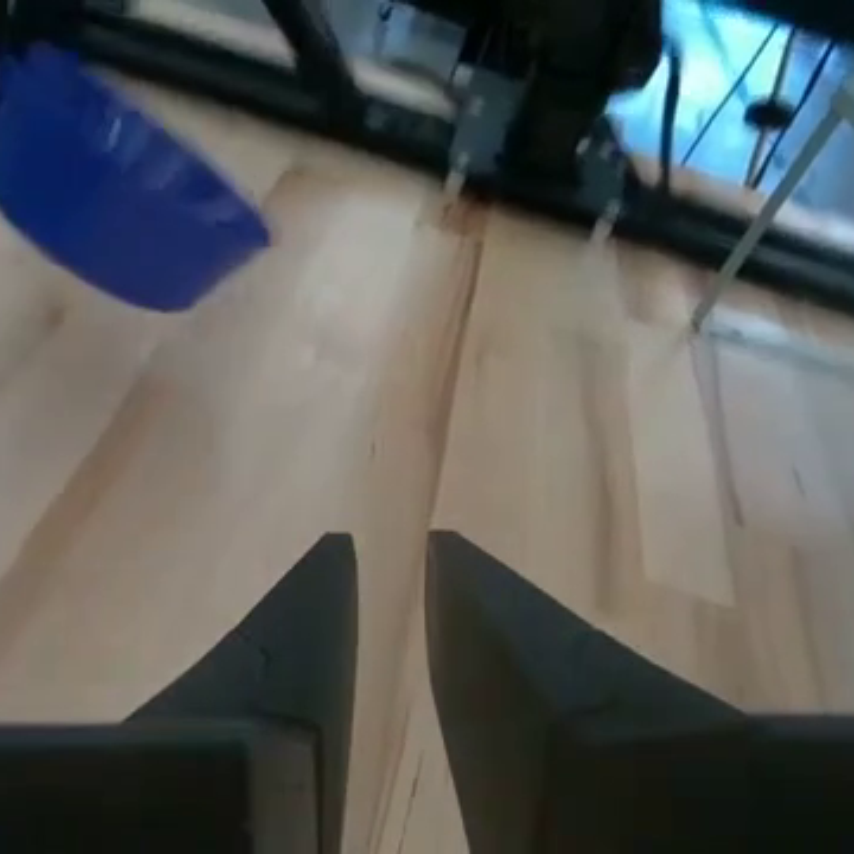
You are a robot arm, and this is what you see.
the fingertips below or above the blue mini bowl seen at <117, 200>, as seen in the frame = below
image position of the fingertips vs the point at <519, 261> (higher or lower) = lower
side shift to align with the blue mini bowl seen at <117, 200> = 7.5 centimetres left
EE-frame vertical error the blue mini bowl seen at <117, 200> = 4.0 centimetres up
